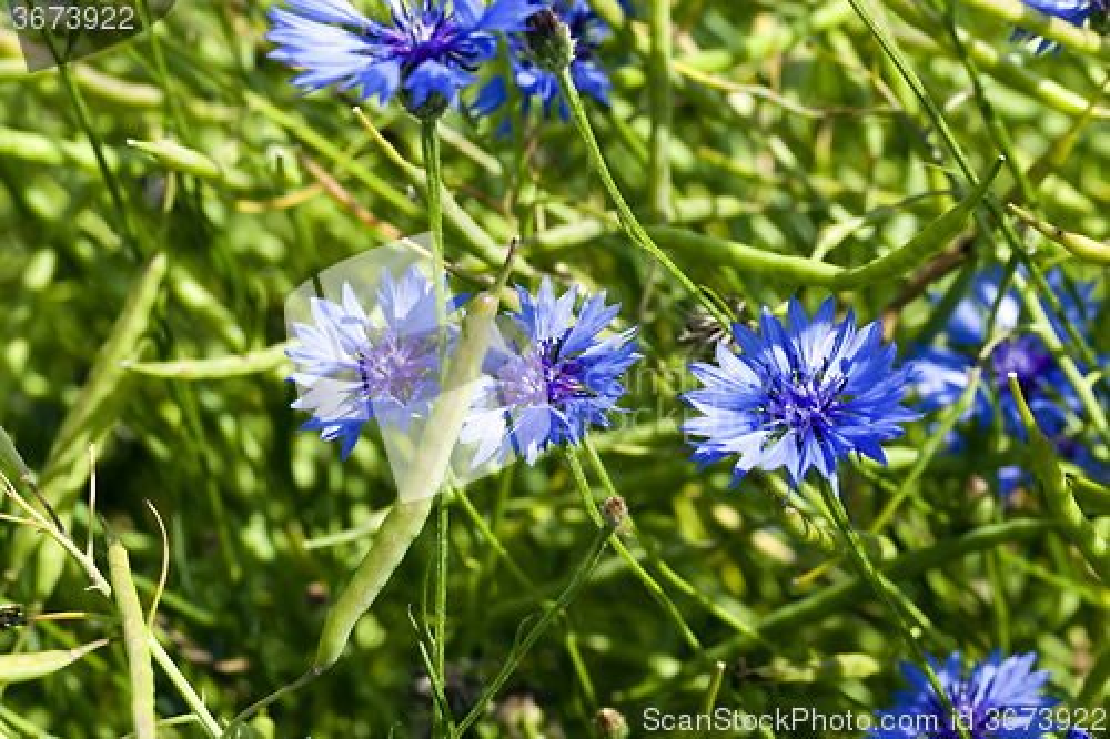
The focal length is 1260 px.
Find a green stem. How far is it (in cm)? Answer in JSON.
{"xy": [438, 289], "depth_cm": 20.1}
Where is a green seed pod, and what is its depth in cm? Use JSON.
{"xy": [416, 484], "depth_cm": 20.3}
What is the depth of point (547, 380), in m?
0.234
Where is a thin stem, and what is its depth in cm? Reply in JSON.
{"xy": [618, 196], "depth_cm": 21.5}
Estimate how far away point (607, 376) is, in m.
0.229
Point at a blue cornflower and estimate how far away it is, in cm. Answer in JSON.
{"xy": [800, 396], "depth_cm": 23.7}
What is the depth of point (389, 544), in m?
0.207
